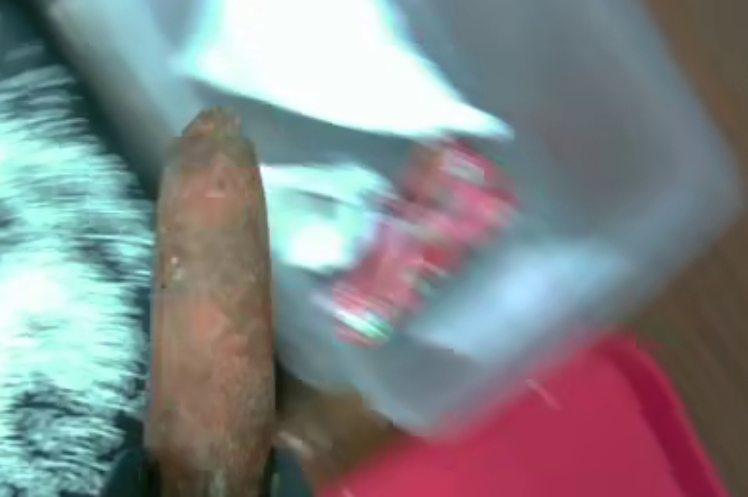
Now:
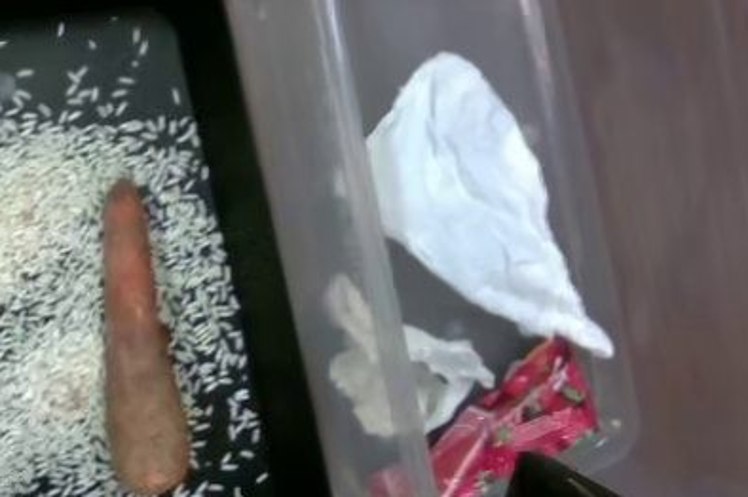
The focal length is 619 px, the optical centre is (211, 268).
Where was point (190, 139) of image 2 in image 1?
[56, 82]
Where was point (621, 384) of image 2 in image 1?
[531, 157]
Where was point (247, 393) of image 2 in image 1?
hidden
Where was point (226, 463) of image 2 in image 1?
hidden
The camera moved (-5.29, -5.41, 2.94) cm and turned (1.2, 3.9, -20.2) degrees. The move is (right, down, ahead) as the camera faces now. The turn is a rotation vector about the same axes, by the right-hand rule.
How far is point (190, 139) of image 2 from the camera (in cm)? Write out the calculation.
In image 1: (56, 82)
Lens distortion: small
Corrected for the turn = (56, 82) rotated by (-1.2, -3.9, 20.2) degrees = (85, 43)
Disparity in x = 85 - 190 = -105 px
Pixels from centre = 85 - 211 = -126 px
Depth = (focal length × move right - pixels from centre × move ahead) / disparity = (619 × (-5.29) - (-126) × 2.94) / (-105) = (-3274.51 - (-370.44)) / (-105) = -2904.07 / (-105) = 27.7 cm
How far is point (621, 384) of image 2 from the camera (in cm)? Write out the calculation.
In image 1: (531, 157)
Lens distortion: small
Corrected for the turn = (531, 157) rotated by (-1.2, -3.9, 20.2) degrees = (495, 279)
Disparity in x = 495 - 621 = -126 px
Pixels from centre = 495 - 211 = 284 px
Depth = (focal length × move right - pixels from centre × move ahead) / disparity = (619 × (-5.29) - 284 × 2.94) / (-126) = (-3274.51 - 834.96) / (-126) = -4109.47 / (-126) = 32.6 cm
